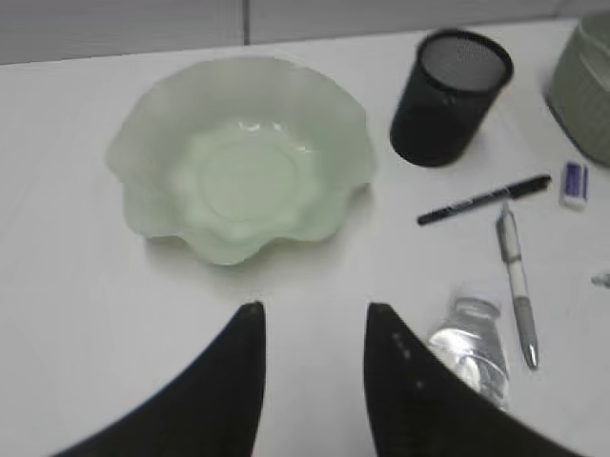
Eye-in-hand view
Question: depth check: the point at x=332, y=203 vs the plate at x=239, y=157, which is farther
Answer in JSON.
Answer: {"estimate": "plate at x=239, y=157"}

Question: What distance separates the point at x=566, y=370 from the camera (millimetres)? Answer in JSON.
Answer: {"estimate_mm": 353}

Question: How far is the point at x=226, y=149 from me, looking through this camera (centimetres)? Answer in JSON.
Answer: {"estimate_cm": 44.8}

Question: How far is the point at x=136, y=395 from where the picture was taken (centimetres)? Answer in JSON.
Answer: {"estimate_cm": 32.6}

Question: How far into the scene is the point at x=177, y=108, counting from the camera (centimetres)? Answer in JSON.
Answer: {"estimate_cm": 42.6}

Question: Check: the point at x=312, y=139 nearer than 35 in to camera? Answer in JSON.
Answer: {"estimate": true}

